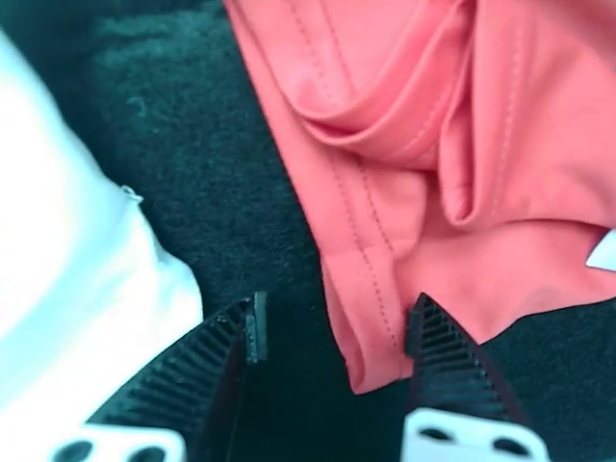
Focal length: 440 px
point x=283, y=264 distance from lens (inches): 5.6
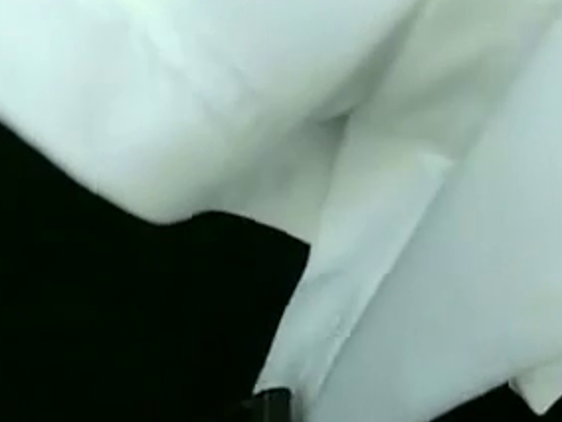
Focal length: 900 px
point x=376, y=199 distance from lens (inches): 4.6
